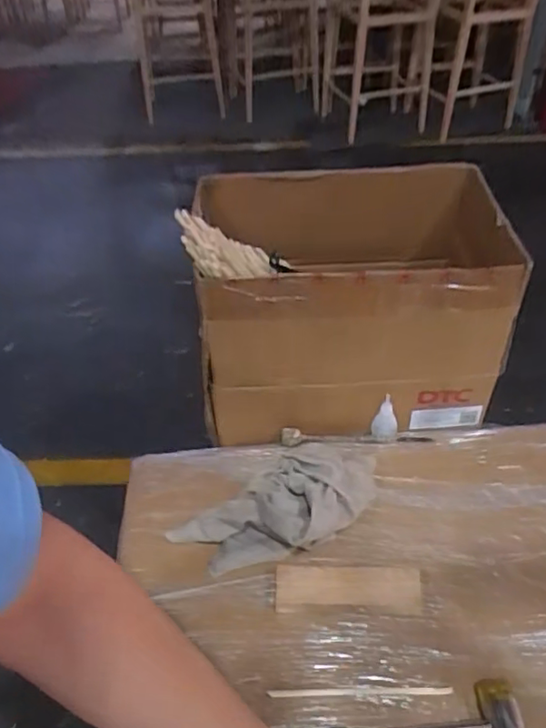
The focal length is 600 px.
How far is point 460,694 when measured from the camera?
1.812 feet

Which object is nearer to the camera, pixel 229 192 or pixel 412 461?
pixel 412 461

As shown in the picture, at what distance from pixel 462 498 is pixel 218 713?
1.628ft

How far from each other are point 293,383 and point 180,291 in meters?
1.804

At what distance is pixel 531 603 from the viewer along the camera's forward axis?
63.6cm

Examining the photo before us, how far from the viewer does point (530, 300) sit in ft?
8.258

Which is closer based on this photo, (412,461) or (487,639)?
(487,639)

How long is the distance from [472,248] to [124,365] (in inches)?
66.48

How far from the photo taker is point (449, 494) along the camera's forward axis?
2.519 ft

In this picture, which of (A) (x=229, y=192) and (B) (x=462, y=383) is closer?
(B) (x=462, y=383)

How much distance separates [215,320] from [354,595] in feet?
1.189

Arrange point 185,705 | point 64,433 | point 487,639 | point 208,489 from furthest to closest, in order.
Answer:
point 64,433, point 208,489, point 487,639, point 185,705

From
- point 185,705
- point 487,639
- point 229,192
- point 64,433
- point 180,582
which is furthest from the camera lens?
point 64,433

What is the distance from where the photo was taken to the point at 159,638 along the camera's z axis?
1.179 feet

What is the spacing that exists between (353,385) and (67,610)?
533 millimetres

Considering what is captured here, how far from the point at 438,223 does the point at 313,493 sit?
0.513 m

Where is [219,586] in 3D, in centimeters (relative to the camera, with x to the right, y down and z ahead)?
(-6.3, 26.1, 67.0)

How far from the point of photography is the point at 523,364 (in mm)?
2363

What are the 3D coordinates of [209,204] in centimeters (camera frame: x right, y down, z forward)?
(-9.4, -22.1, 98.1)

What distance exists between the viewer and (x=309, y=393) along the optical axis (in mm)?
819

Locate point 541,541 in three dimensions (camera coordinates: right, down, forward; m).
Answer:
(0.325, 0.213, 0.699)

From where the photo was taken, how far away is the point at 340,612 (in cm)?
62.9

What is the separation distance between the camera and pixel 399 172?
3.075 ft
